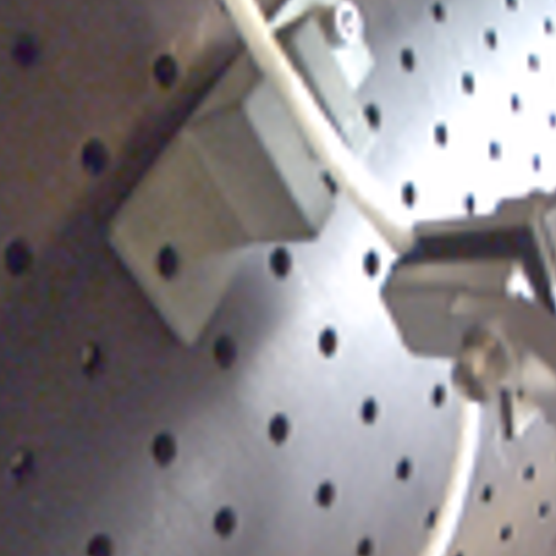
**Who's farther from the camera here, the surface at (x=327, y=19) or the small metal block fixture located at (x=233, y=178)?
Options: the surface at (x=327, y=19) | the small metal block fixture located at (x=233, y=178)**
the surface at (x=327, y=19)

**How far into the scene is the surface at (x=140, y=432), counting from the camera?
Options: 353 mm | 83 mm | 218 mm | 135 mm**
135 mm

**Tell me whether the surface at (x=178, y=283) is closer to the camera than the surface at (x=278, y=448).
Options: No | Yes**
Yes

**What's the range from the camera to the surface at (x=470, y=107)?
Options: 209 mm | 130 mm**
209 mm

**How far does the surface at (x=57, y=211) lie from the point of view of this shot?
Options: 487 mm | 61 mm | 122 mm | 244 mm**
122 mm

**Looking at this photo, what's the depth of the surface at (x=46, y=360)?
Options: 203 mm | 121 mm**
121 mm

